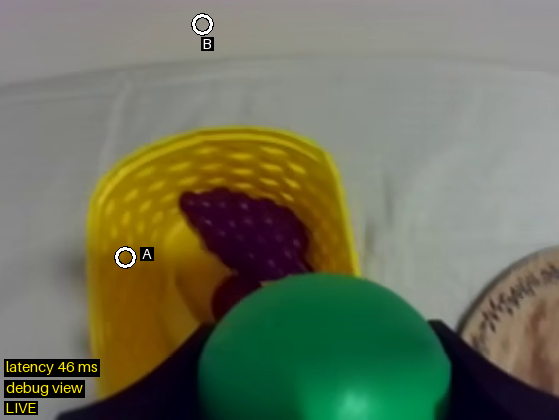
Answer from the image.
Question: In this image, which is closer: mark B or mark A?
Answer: Mark A

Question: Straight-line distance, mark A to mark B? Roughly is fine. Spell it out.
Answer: Twenty-eight centimetres

